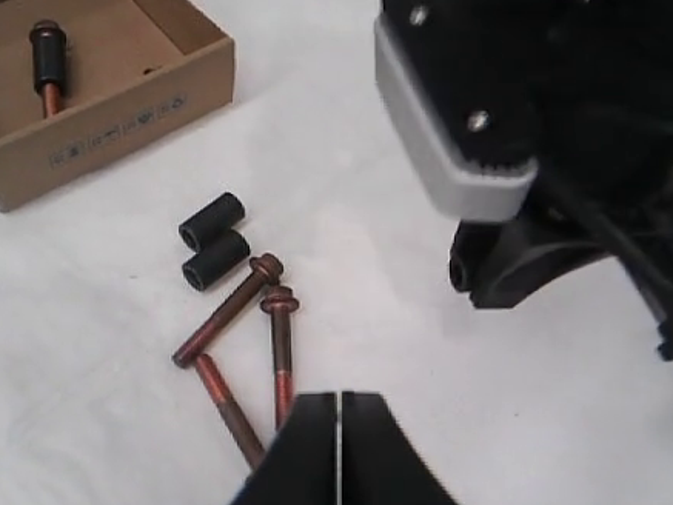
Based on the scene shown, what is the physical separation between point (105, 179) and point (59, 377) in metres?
0.118

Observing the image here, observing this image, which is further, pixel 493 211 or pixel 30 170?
pixel 30 170

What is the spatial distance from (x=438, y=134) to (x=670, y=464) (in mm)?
289

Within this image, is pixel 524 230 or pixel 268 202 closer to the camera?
pixel 524 230

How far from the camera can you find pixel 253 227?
16.67 inches

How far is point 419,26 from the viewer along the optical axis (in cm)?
18.7

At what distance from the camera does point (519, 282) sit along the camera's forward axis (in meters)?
0.249

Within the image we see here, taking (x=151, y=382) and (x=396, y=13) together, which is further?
(x=151, y=382)

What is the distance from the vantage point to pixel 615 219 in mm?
204

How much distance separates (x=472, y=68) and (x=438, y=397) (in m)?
0.234

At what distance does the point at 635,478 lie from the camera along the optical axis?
38.0 cm

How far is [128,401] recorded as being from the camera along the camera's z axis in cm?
36.1

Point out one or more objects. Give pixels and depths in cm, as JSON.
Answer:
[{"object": "white bench", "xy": [5, 433], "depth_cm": 34.5}, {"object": "cardboard box", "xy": [105, 110], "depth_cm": 39.2}]

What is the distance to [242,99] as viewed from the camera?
0.472 meters

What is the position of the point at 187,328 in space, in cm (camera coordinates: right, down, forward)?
(-7.6, 3.9, 38.5)

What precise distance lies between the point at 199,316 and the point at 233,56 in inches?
6.00

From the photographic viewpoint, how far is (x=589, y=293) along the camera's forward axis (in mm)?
433

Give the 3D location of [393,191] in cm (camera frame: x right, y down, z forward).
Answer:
(3.4, -3.6, 45.2)
